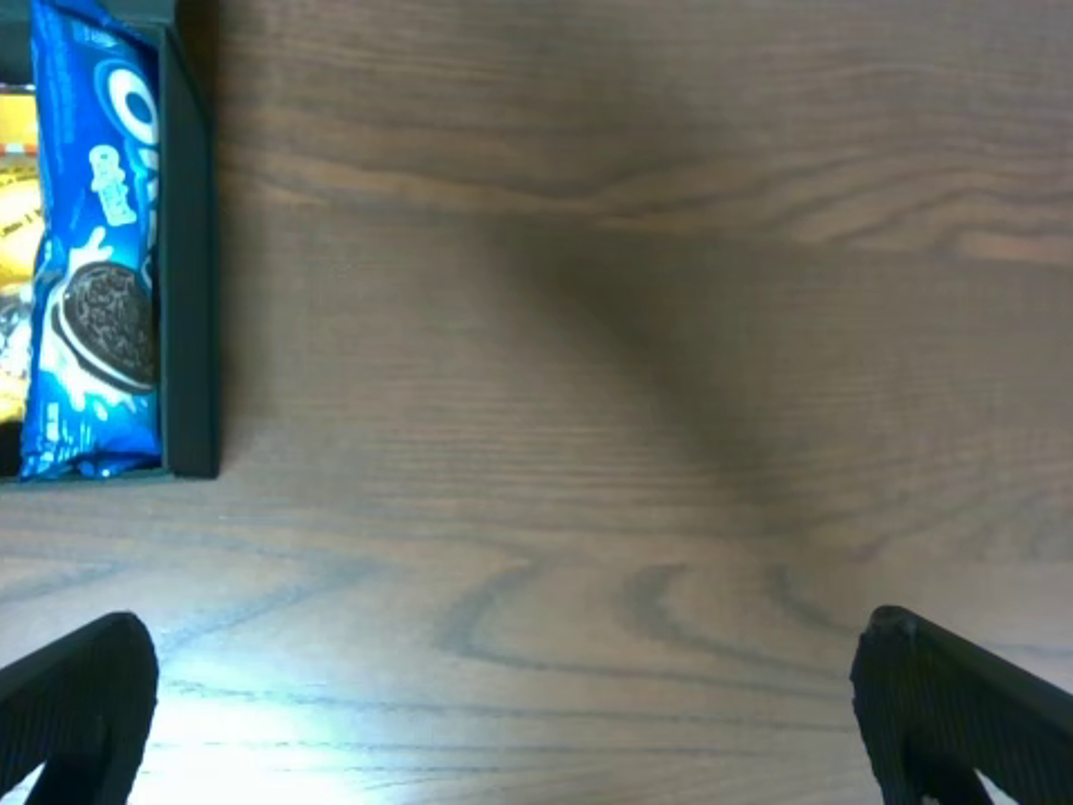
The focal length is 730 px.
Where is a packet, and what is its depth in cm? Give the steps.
Pixel: (90, 417)
Edges: (45, 239), (155, 239)
Size in the image = 155 - 45 = 110 px
Real size: about 3.8 cm
Distance = focal length * real size / size in the image = 730 * 3.8 / 110 = 25.2 cm
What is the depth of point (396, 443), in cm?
35.9
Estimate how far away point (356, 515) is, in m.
0.351
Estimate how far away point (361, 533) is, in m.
0.350
